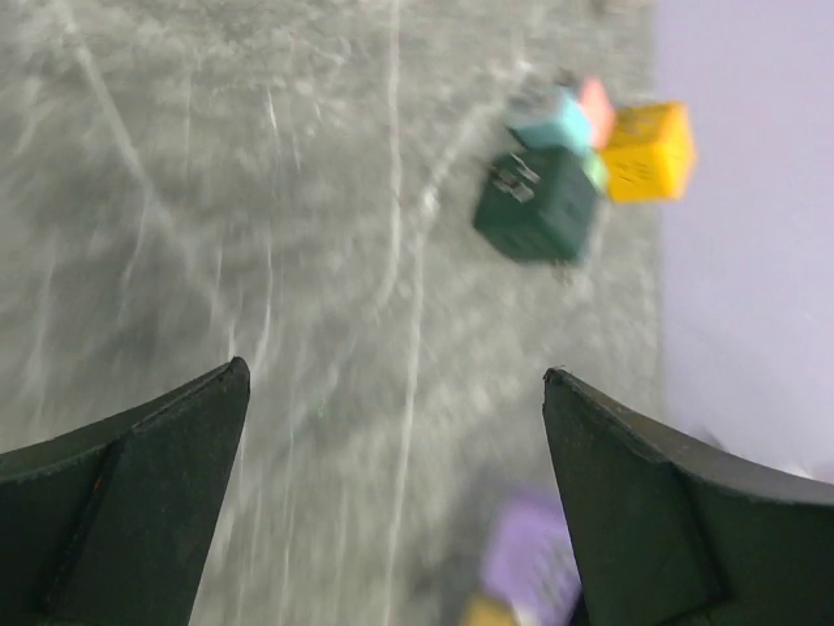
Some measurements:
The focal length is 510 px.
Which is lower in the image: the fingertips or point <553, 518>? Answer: point <553, 518>
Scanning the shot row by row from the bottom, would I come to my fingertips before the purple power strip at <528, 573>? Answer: no
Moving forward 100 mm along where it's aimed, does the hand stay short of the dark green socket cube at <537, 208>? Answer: yes
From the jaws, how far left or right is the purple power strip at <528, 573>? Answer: 71 mm right
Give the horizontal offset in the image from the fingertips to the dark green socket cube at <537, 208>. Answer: 75 mm right
